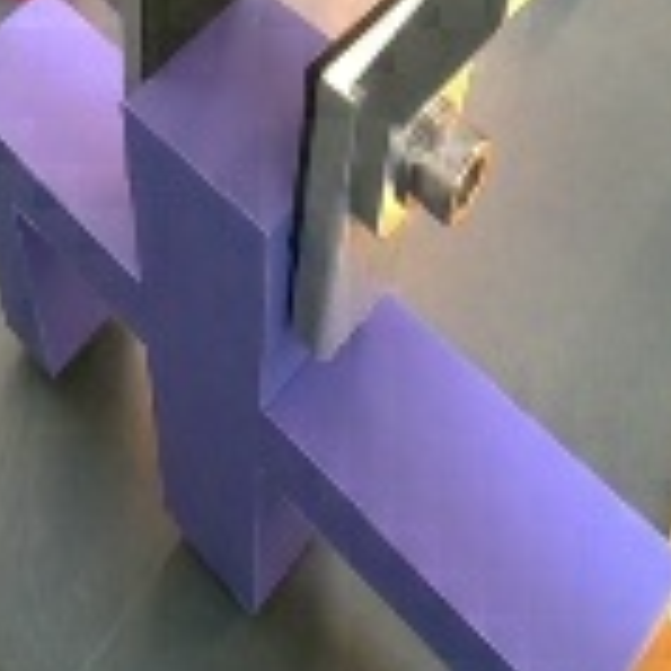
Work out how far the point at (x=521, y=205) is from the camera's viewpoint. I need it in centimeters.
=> 28.0 centimeters
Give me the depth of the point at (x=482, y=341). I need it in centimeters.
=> 25.5 centimeters
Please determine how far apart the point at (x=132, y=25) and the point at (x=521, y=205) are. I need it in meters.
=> 0.163 meters
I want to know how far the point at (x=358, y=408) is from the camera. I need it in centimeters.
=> 16.5 centimeters
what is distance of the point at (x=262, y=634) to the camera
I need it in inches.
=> 8.2 inches
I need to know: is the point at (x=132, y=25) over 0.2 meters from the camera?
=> No
